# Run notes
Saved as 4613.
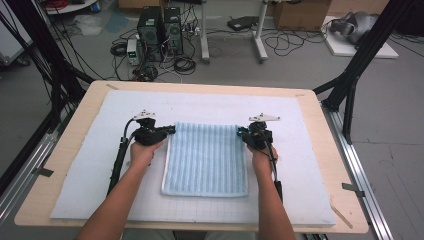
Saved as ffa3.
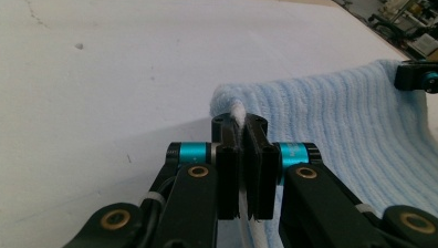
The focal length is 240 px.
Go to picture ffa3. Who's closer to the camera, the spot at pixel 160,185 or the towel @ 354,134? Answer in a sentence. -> It's the spot at pixel 160,185.
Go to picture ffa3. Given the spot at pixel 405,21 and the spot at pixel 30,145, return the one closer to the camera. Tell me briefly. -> Closer: the spot at pixel 30,145
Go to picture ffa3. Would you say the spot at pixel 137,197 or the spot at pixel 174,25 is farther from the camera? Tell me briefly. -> The spot at pixel 174,25, by depth.
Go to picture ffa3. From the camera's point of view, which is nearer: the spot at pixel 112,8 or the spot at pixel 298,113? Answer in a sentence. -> The nearer one is the spot at pixel 298,113.
